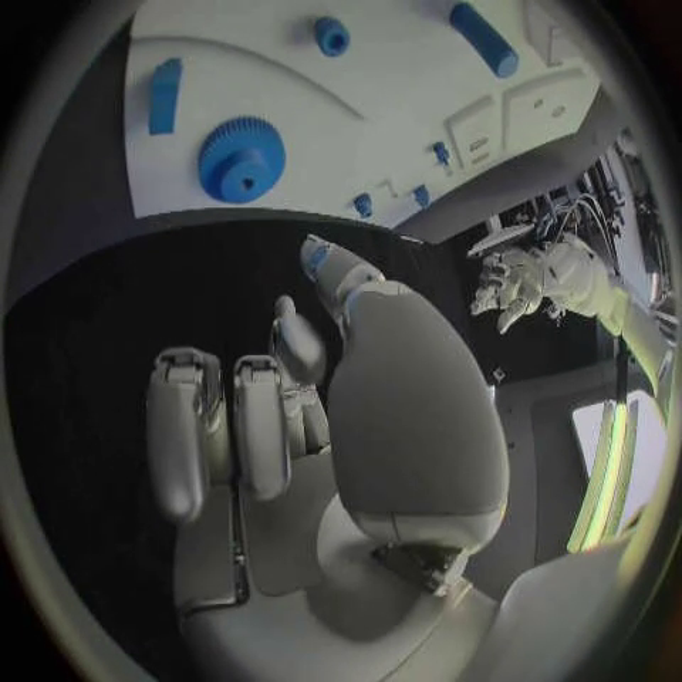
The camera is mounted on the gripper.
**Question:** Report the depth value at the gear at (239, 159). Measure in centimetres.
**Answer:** about 8.7 centimetres

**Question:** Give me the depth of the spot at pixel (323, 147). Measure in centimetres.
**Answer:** about 11.9 centimetres

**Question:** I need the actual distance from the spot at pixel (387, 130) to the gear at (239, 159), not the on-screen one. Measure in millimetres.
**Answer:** about 116 millimetres

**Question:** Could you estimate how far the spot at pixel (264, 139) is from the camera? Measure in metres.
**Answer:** about 0.088 metres

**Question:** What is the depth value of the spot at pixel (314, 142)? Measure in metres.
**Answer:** about 0.112 metres

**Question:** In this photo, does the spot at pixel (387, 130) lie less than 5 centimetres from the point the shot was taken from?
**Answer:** no

